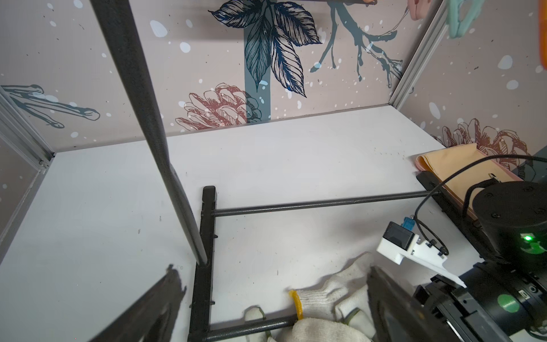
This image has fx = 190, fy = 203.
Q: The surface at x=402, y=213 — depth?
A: 45.3 cm.
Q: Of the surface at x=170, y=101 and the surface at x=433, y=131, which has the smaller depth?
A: The surface at x=170, y=101.
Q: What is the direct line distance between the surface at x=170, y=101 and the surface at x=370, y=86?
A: 73.7 cm.
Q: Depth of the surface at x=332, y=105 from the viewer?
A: 76.6 cm.
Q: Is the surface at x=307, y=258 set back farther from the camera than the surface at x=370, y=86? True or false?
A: False.
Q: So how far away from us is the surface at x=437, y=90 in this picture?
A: 69.9 cm.
